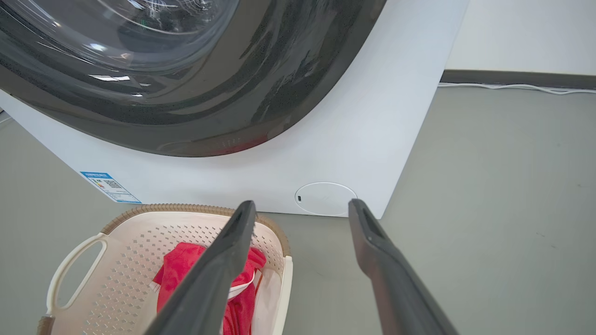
What depth does the camera see point column 499, row 317 at, in mm?
Approx. 376 millimetres
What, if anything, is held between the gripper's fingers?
The gripper is open and holds nothing between its fingers.
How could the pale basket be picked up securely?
Grip it by its handles.
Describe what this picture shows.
An open two-fingered gripper is above a gray floor, with a pale laundry basket holding red and white fabric in front of a white front-loading machine with a dark round door.
How much distance separates the camera from the basket at column 116, row 260, in mm?
Approx. 364 millimetres
